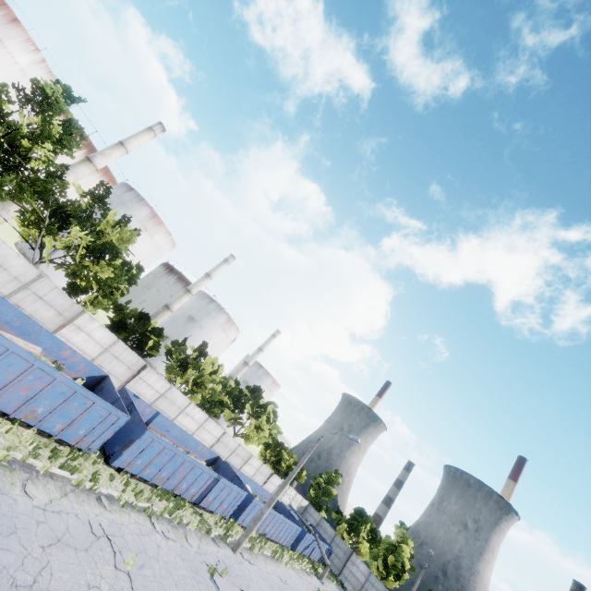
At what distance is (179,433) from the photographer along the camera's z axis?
858 inches

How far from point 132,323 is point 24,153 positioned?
1416 cm

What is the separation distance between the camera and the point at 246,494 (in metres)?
22.3

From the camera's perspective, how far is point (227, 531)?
62.4 ft

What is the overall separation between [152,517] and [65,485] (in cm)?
492

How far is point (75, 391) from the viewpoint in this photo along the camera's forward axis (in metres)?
12.2

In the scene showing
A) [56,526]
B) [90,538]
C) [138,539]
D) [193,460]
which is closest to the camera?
[56,526]

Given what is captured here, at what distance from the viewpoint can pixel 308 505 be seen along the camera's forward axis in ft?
150

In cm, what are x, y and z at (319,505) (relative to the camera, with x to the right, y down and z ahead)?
(393, 3370, 4741)

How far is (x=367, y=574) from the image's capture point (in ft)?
125

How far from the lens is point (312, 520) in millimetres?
44344

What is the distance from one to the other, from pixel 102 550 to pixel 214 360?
746 inches

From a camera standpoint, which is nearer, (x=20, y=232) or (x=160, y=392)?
(x=20, y=232)

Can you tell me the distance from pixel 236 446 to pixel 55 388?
2237 cm

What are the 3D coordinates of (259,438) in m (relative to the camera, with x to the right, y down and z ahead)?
(-4.44, 17.35, 35.94)

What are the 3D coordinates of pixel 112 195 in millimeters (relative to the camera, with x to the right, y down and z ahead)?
(-27933, -15268, 45031)

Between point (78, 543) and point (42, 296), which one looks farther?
point (42, 296)

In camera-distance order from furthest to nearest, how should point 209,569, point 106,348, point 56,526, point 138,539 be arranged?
point 106,348 → point 209,569 → point 138,539 → point 56,526

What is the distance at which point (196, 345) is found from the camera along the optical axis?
58.7 m

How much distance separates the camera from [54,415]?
12.0m

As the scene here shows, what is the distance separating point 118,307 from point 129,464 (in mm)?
14229

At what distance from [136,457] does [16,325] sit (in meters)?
8.49

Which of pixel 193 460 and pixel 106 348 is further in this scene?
pixel 106 348
